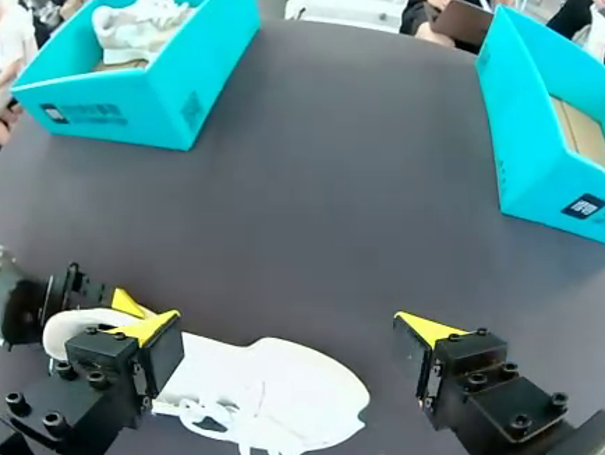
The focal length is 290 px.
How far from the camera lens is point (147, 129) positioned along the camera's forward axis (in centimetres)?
32.4

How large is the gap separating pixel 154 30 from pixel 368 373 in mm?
576

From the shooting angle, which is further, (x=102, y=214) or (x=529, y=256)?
(x=102, y=214)

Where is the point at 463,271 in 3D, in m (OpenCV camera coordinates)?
(0.180, 0.051, 0.291)

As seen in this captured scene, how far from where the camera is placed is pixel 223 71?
0.381 m

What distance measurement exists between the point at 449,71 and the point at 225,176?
1.309ft

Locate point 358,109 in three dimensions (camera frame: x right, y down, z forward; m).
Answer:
(0.078, -0.158, 0.370)

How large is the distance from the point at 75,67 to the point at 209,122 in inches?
15.08

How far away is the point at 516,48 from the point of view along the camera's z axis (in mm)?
253

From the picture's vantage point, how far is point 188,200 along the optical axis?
33.2cm

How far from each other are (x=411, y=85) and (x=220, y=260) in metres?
0.363

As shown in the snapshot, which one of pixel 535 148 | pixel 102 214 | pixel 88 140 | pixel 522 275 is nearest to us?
pixel 535 148

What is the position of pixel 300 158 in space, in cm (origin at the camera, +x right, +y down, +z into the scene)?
(-0.2, -8.3, 34.6)

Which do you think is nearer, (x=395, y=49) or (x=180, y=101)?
(x=180, y=101)

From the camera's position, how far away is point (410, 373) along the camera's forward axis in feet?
0.302

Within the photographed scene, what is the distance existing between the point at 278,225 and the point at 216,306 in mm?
109

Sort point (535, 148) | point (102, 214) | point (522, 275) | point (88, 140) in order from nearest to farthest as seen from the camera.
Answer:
1. point (535, 148)
2. point (522, 275)
3. point (102, 214)
4. point (88, 140)

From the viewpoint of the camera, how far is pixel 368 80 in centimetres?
39.0

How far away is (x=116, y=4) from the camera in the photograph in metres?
0.388

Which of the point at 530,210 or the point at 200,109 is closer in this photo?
the point at 530,210

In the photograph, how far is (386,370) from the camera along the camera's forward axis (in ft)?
0.858

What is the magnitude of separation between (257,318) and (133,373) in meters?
0.222

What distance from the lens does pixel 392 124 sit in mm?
359
